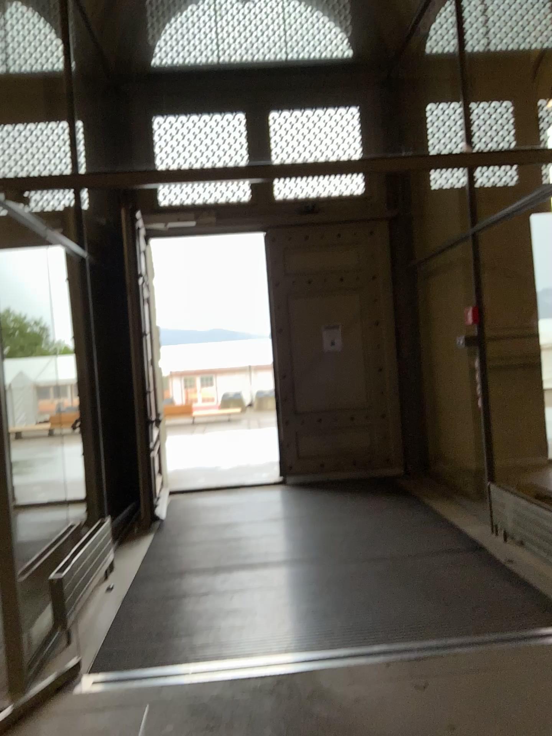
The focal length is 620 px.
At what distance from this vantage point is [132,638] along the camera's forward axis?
10.9ft

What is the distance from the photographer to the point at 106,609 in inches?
148

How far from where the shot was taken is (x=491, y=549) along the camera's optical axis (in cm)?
424

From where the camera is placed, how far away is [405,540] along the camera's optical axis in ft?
15.1

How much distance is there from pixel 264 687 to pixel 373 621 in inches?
32.0

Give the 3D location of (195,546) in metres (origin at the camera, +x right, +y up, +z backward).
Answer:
(-0.64, -1.42, -4.85)

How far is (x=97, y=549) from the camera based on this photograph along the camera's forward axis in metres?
4.07

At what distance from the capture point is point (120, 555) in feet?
16.0

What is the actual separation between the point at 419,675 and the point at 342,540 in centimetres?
204

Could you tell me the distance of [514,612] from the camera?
327 centimetres

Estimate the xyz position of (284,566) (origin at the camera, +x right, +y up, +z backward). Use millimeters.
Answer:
(52, -1380, -4246)

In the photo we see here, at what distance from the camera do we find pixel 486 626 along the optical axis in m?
3.11

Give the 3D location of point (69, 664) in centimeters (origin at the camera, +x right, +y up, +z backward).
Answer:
(-104, -148, -307)

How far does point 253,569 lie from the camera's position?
423cm
